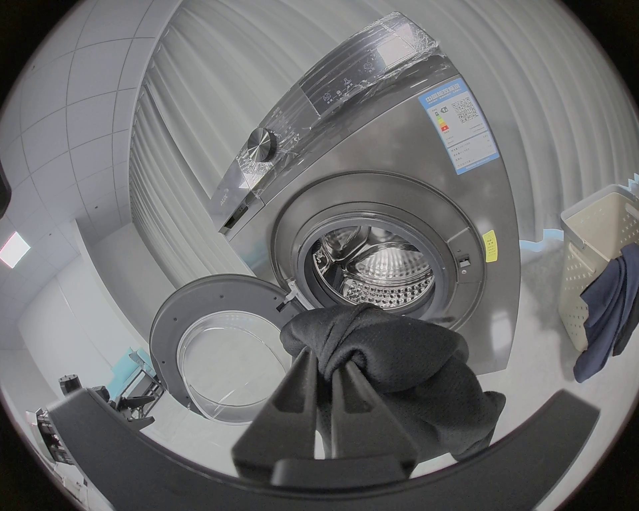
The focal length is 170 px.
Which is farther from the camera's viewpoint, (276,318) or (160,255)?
(160,255)

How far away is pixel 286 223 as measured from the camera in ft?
1.159

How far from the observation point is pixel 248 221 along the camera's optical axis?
0.383m

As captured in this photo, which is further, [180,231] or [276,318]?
[180,231]

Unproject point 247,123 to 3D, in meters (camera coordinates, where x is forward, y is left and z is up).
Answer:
(0.752, 0.394, 0.709)

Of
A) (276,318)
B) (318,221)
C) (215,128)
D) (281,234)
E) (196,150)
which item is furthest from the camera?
(196,150)

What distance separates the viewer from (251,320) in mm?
390

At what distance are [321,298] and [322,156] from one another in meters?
0.352

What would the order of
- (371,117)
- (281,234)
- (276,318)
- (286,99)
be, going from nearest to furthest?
1. (371,117)
2. (286,99)
3. (281,234)
4. (276,318)

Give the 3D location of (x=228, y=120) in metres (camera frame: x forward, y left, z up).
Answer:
(0.771, 0.533, 0.780)

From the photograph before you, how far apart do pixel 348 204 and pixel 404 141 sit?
0.426 ft

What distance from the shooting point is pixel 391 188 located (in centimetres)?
23.3

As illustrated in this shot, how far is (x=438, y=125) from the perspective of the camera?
6.14 inches

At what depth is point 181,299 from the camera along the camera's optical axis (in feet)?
1.067

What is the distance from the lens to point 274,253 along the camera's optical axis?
0.419 metres

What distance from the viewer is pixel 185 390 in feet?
1.012

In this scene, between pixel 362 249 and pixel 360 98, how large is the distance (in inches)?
20.59

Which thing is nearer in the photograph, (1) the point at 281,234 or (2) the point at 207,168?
(1) the point at 281,234

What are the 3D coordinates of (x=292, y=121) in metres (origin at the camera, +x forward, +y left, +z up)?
(0.222, 0.043, 0.204)

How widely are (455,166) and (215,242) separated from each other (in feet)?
5.475

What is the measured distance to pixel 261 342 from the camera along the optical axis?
1.162ft

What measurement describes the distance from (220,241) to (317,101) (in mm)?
1446

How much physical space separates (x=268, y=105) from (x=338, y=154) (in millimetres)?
789
